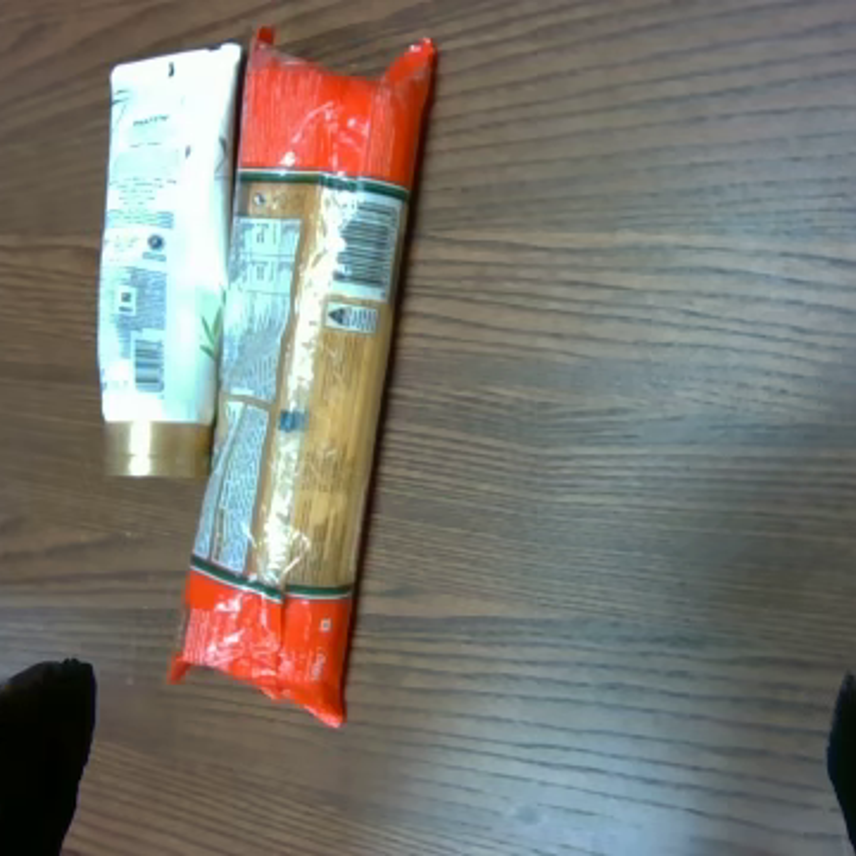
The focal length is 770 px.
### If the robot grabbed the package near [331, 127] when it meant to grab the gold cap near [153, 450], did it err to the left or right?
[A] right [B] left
A

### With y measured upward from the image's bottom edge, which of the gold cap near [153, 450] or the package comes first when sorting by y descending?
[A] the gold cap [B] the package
B

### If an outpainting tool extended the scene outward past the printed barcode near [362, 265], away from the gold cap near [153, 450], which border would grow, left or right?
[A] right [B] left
A

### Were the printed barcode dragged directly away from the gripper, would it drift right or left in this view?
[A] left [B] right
A

